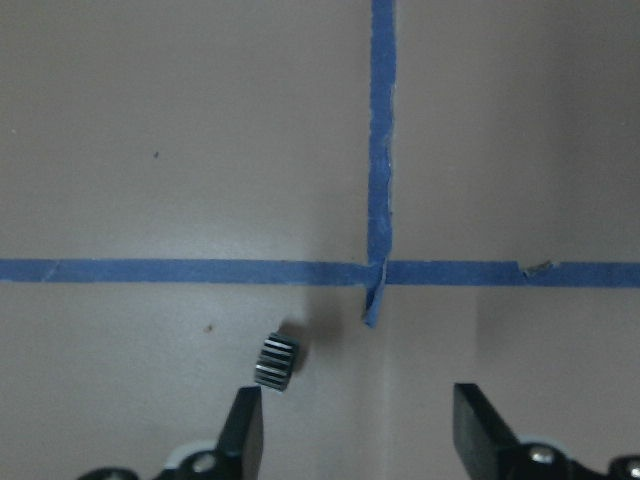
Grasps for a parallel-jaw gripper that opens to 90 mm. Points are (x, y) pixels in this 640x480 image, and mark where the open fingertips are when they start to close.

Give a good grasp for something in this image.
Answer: [[238, 341], [321, 371]]

